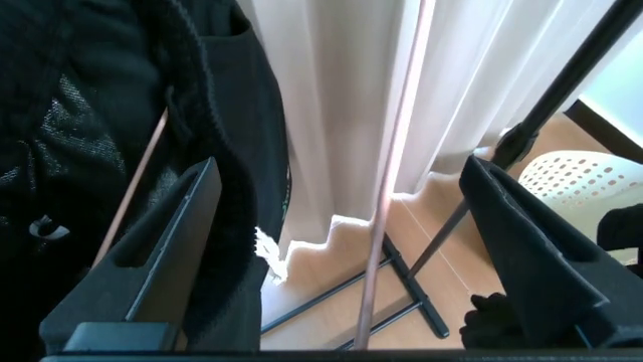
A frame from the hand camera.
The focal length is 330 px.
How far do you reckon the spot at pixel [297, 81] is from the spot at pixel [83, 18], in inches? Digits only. 16.4
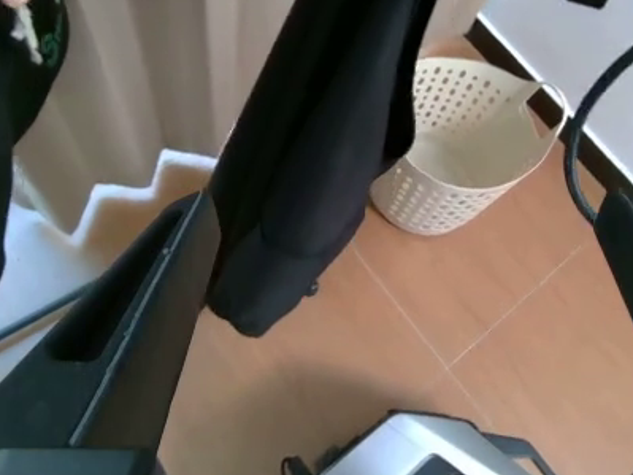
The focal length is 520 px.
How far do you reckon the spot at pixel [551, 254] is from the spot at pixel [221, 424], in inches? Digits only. 38.8
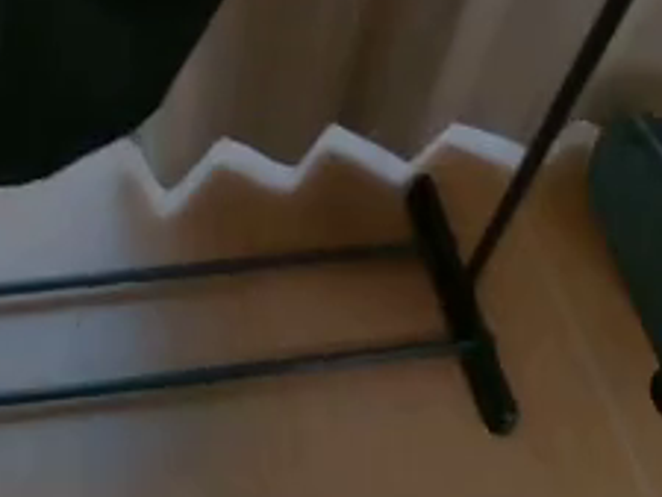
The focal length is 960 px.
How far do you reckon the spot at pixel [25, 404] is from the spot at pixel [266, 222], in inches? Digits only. 17.3
